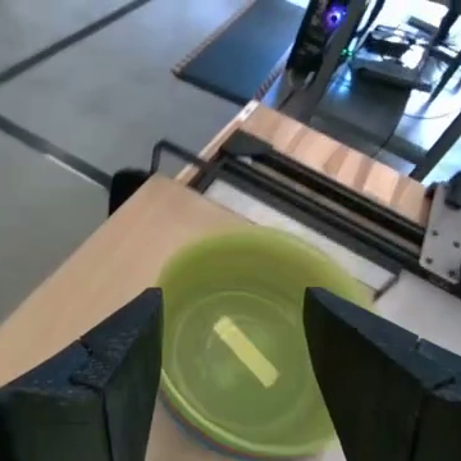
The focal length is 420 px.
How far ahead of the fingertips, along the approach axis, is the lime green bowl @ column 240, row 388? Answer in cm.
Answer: Around 8.6 cm to go.
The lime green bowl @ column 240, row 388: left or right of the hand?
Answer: The answer is right.
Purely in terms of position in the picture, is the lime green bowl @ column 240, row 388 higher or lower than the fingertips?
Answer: The lime green bowl @ column 240, row 388 is lower in the picture.
